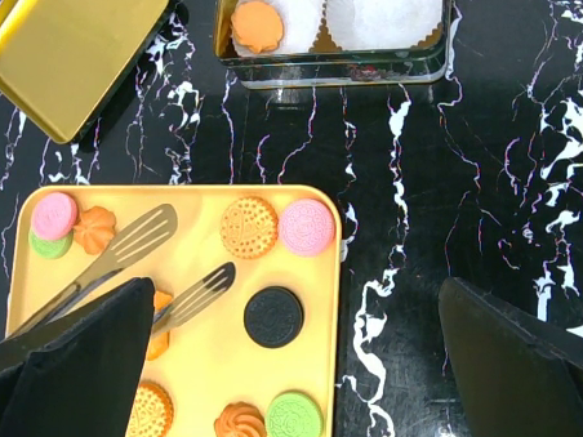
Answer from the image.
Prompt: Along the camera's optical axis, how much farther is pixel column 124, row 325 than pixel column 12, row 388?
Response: Something like 4.7 cm.

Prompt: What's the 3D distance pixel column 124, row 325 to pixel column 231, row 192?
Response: Roughly 29.1 cm in a straight line.

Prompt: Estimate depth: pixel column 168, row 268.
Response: 42.7 cm or so.

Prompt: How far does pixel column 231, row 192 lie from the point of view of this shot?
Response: 41.3 cm from the camera.

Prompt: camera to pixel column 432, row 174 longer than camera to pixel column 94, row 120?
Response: nope

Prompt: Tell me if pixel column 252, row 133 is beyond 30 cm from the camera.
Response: yep

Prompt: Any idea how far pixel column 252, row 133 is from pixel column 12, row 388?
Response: About 35.7 cm apart.

